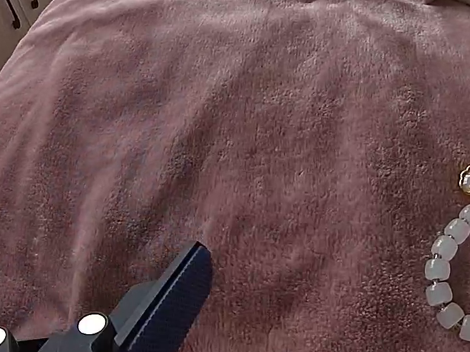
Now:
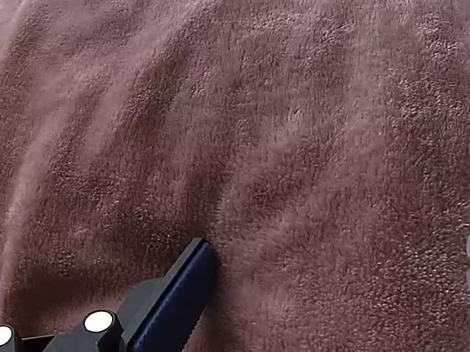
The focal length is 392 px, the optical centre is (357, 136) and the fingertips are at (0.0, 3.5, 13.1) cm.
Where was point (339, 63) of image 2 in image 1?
[331, 133]
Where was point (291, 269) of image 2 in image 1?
[301, 288]
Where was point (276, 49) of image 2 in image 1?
[283, 122]
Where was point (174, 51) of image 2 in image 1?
[201, 122]
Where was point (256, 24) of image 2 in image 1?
[266, 99]
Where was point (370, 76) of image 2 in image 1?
[356, 144]
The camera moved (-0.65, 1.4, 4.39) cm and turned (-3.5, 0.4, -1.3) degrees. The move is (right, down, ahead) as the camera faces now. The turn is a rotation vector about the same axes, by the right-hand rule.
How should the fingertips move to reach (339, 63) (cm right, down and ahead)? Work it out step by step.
Match in image 1: (331, 133)
Lens distortion: small
Corrected for the turn = (331, 133) rotated by (3.5, -0.4, 1.3) degrees = (329, 108)
Shift in y = 108 - 63 = 45 px
Pixels from centre = 108 - 136 = -28 px
Depth = (focal length × move down - pixels from centre × move ahead) / shift = (392 × 1.4 - (-28) × 4.39) / 45 = (548.8 - (-122.92)) / 45 = 671.72 / 45 = 14.9 cm
Right of the camera = (x - centre x) × depth / focal length = (339 - 357) × 14.9 / 392 = -0.7 cm
Down from the camera = (y - centre y) × depth / focal length = (63 - 136) × 14.9 / 392 = -2.8 cm
Offset = (right, down, depth) - fingertips = (-0.7, -2.8, 14.9) - (0.0, 3.5, 13.1) = (-0.7, -6.3, 1.8) cm
Between the fingers? no
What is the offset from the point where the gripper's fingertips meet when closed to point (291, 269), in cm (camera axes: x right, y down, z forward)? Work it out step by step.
Match in image 1: (301, 288)
Lens distortion: too large to triangulate
Estimated depth ≈ 10.3 cm
Right of the camera ≈ -1.8 cm
Down from the camera ≈ 3.7 cm
Offset = (right, down, depth) - fingertips = (-1.8, 3.7, 10.3) - (0.0, 3.5, 13.1) = (-1.8, 0.2, -2.8) cm
Between the fingers? maybe
